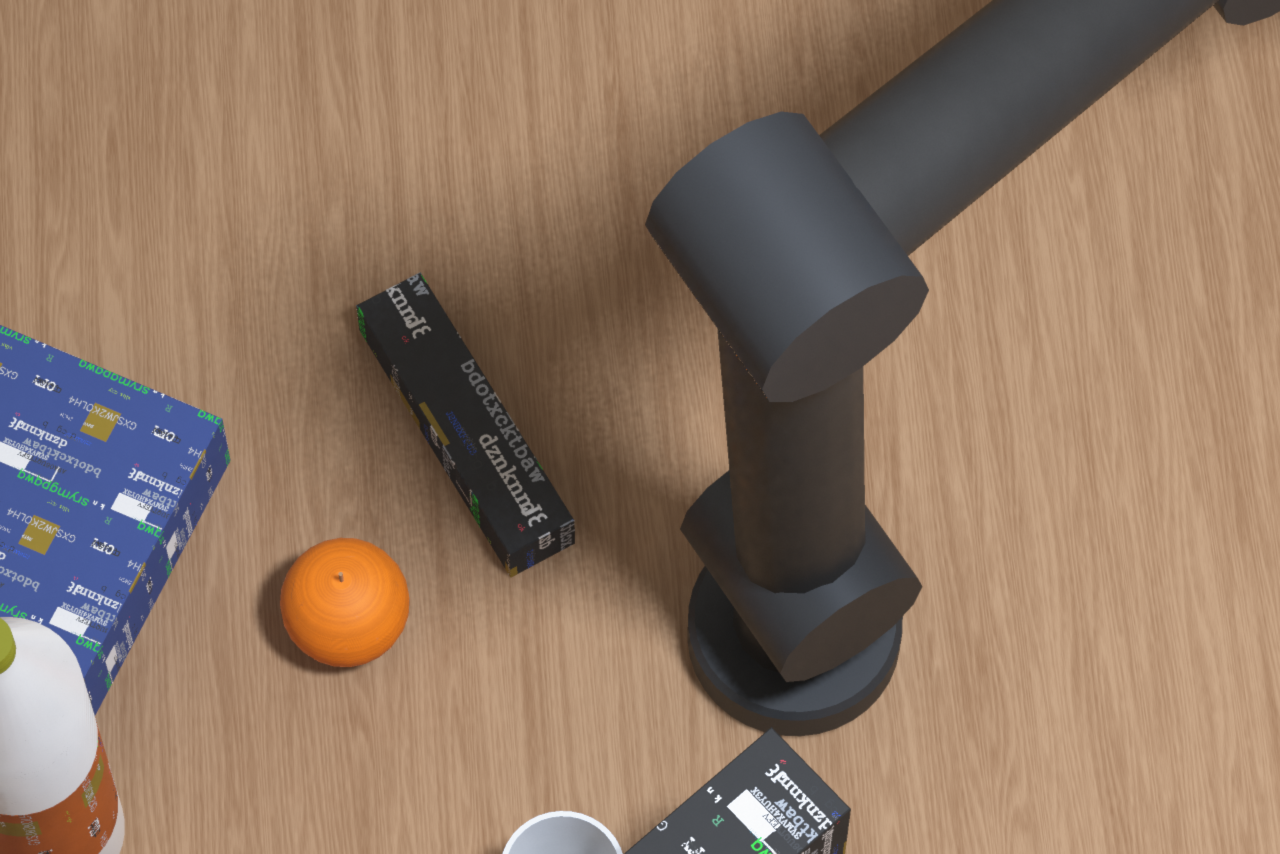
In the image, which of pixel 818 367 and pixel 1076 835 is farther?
pixel 1076 835

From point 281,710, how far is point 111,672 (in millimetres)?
103

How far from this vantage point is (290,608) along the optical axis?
9.137ft

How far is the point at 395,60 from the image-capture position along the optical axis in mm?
2993

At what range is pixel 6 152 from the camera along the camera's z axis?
2.97m

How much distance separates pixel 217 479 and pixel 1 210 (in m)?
0.23

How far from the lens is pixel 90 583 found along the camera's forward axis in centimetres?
278.0

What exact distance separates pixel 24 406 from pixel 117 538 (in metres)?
0.10

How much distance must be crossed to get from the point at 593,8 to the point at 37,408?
455 mm

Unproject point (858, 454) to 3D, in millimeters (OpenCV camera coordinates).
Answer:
(117, 15, 2529)

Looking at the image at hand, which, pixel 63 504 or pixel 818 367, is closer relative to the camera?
pixel 818 367

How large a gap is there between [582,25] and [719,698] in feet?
1.54

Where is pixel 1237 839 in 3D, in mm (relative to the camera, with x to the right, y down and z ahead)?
(352, 243, 2787)

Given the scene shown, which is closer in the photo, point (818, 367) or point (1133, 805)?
point (818, 367)

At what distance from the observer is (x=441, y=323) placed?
2.88 m

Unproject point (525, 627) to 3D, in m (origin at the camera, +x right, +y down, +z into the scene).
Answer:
(-0.069, 0.120, 2.839)

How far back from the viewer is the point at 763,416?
2.42 m

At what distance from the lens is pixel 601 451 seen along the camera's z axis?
2.88 meters

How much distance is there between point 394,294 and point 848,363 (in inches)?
23.93

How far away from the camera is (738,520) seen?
2617 millimetres

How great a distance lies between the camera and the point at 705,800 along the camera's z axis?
256.4 cm
